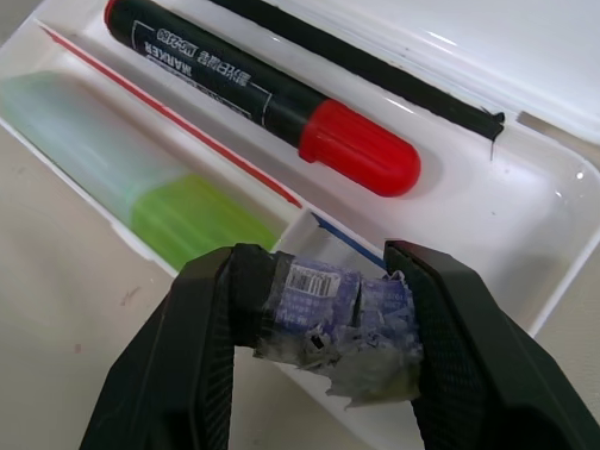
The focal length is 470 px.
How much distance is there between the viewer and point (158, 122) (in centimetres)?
16.5

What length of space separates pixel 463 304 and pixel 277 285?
31 millimetres

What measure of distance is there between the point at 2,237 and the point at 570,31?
185mm

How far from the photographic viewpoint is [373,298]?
8.4 cm

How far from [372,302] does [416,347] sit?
10 mm

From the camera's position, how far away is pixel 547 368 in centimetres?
6.4

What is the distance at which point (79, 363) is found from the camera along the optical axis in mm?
145

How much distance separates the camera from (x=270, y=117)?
139 millimetres

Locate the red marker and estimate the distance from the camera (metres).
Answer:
[256,91], 0.139 metres

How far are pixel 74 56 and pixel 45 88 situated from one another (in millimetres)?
26

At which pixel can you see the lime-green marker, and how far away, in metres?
[125,168], 0.139 metres

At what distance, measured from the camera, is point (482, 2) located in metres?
0.113

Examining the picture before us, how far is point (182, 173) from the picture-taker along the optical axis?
0.462 ft

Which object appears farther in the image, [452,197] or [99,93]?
[99,93]

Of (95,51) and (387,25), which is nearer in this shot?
(387,25)

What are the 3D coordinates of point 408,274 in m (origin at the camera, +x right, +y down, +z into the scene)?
(0.020, 0.009, 0.086)

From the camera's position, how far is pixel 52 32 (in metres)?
0.172

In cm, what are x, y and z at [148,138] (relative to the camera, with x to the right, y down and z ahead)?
(-5.1, -2.9, 15.5)
